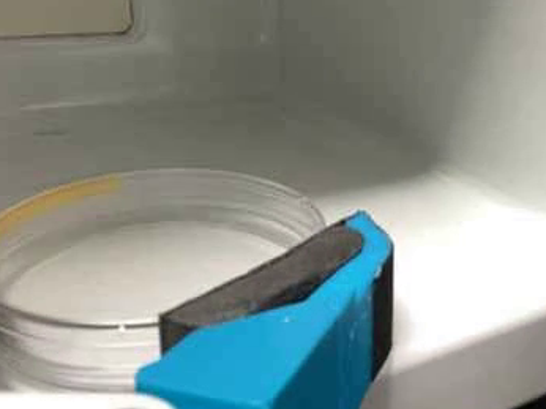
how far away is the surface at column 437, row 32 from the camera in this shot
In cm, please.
Approx. 28.0 centimeters
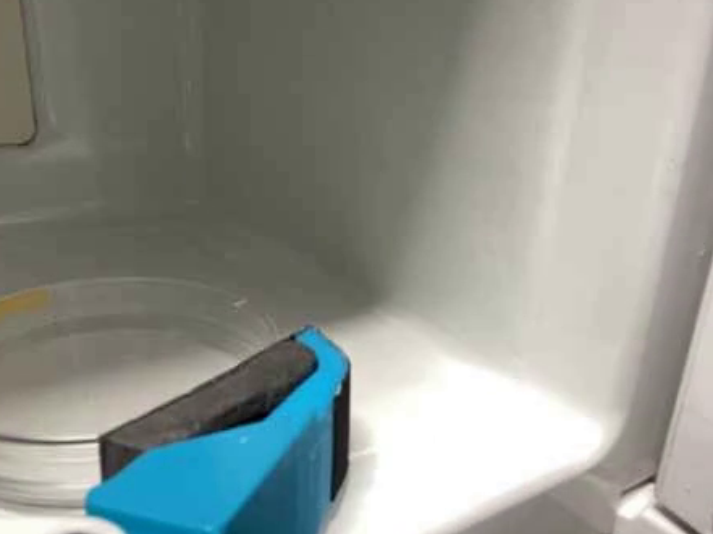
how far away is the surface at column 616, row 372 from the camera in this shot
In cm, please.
Approx. 19.0 centimeters
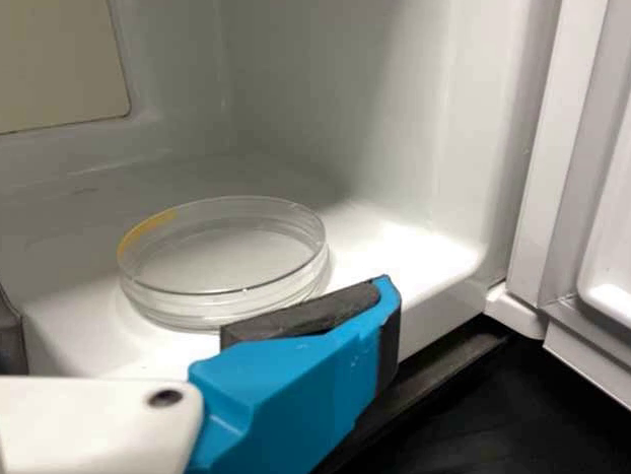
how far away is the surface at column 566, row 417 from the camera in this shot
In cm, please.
Approx. 22.3 centimeters
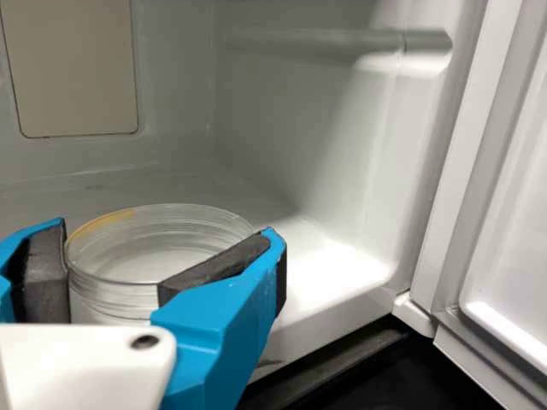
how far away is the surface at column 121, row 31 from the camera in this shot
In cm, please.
Approx. 35.0 centimeters
